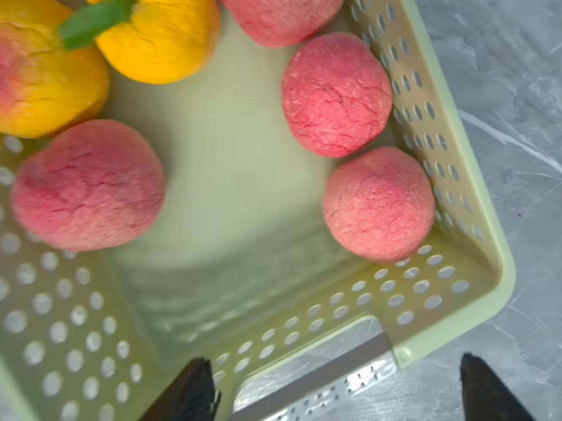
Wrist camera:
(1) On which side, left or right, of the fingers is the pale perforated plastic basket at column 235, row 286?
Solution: left
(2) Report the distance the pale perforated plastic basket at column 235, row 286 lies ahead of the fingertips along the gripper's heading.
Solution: 0.118 meters
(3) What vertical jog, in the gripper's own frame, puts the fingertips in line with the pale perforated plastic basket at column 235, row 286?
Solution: 0.083 meters down
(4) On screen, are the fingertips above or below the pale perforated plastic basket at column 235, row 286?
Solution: below
